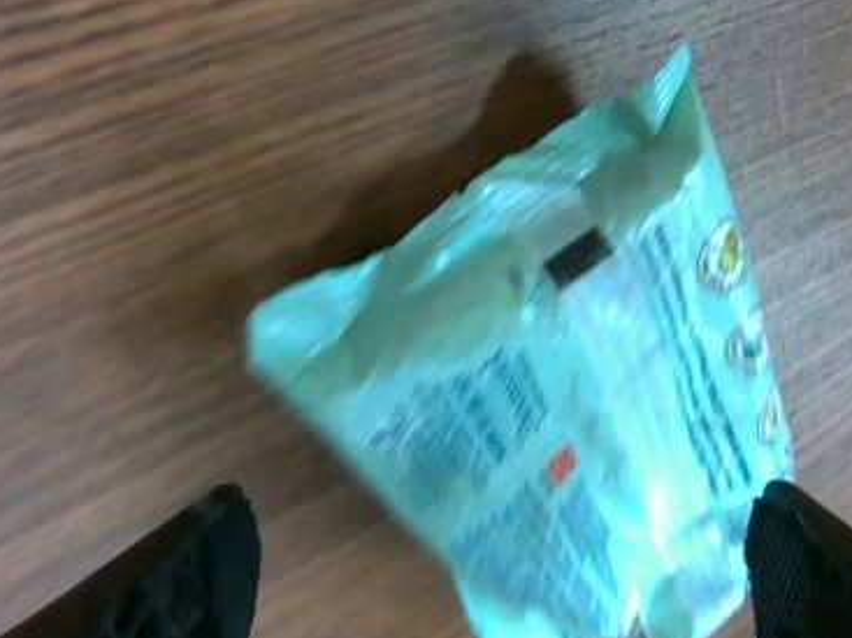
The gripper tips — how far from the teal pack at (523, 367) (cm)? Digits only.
2.4

